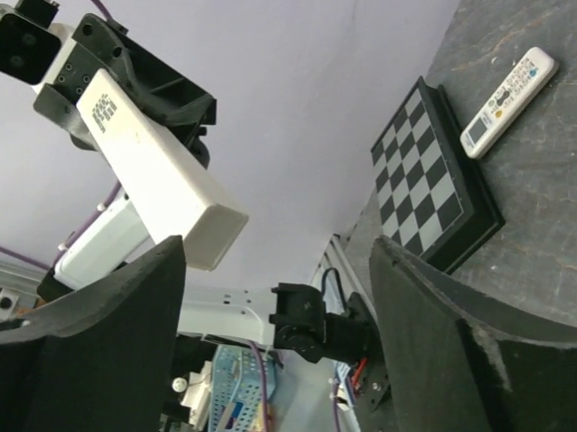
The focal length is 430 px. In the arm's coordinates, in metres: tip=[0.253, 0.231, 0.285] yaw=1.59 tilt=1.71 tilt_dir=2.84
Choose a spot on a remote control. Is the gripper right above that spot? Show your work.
Remote control: pixel (535, 68)
Where the gripper would land: right of the image
Offset right in the image ≈ 0.084 m (as if seen from straight overhead; perspective puts the point's pixel left of the landing spot)
Offset up in the image ≈ 0.330 m
Image right, in the arm's axes = (cos(yaw), sin(yaw)) = (cos(1.59), sin(1.59)) = (-0.019, 1.000)
Image up, in the arm's axes = (-sin(yaw), cos(yaw)) = (-1.000, -0.019)
Move = offset right × image right + offset up × image up = 0.084 × (-0.019, 1.000) + 0.330 × (-1.000, -0.019) = (-0.332, 0.078) m
Goal = tip + move = (0.253, 0.231) + (-0.332, 0.078) = (-0.079, 0.309) m
Length of the move = √((-0.332)² + 0.078²) = 0.341 m
Lined up (within 0.02 m)? 0.341 ≥ 0.02, so no
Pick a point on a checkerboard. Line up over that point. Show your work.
Checkerboard: pixel (420, 207)
Where the gripper would land: right of the image
Offset right in the image ≈ -0.113 m
Offset up in the image ≈ 0.336 m
Image right, in the arm's axes = (cos(yaw), sin(yaw)) = (cos(1.59), sin(1.59)) = (-0.019, 1.000)
Image up, in the arm's axes = (-sin(yaw), cos(yaw)) = (-1.000, -0.019)
Move = offset right × image right + offset up × image up = -0.113 × (-0.019, 1.000) + 0.336 × (-1.000, -0.019) = (-0.334, -0.119) m
Goal = tip + move = (0.253, 0.231) + (-0.334, -0.119) = (-0.081, 0.112) m
Length of the move = √((-0.334)² + (-0.119)²) = 0.355 m
Lined up before moving (within 0.02 m)? 0.355 ≥ 0.02, so no
